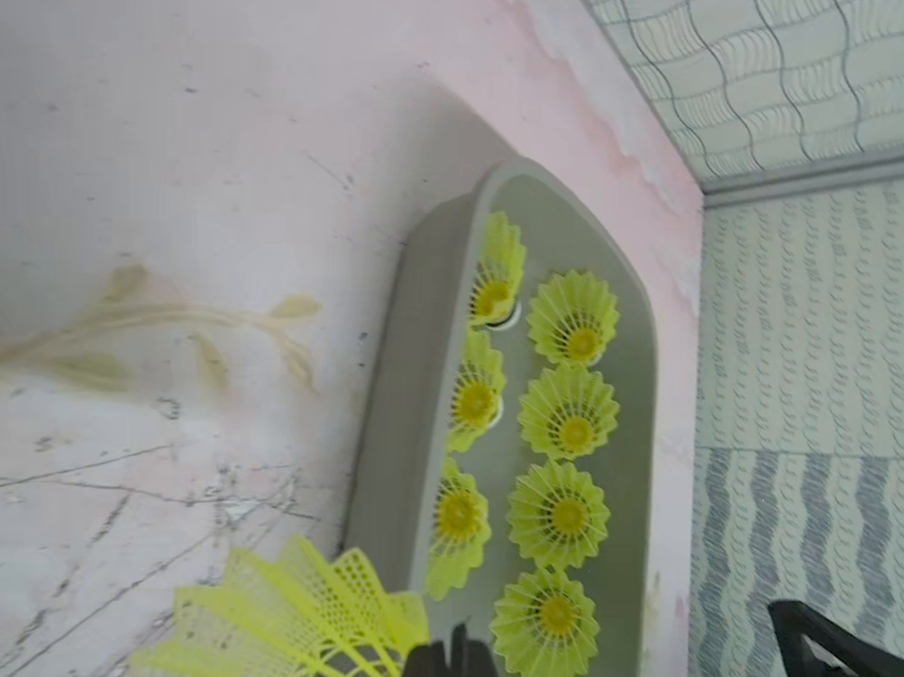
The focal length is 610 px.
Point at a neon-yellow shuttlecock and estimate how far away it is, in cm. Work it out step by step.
Position in the image: (545, 612)
Edges: (516, 674), (576, 581)
Size in pixels = √((576 − 516)² + (674 − 581)²) = 111 px
True size ≈ 6.6 cm
Depth = focal length × true size / size in pixels = 610 × 6.6 / 111 = 36.3 cm
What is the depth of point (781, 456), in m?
0.759
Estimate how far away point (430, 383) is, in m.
0.259
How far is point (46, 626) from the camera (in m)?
0.192
